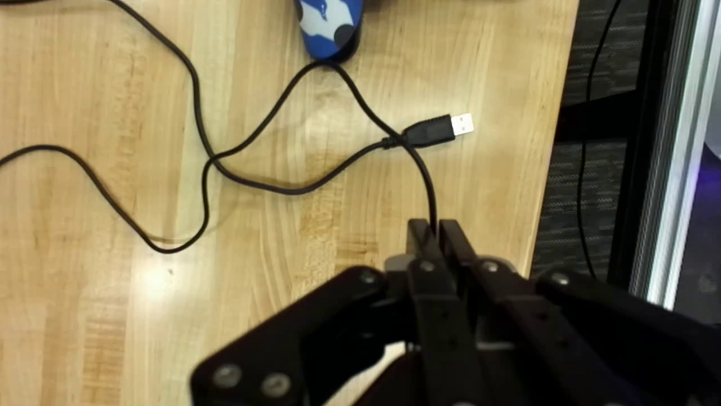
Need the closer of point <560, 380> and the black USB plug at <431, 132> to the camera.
Point <560, 380>

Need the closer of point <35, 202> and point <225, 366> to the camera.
Point <225, 366>

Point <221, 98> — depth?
264mm

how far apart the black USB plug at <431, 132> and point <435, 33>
62mm

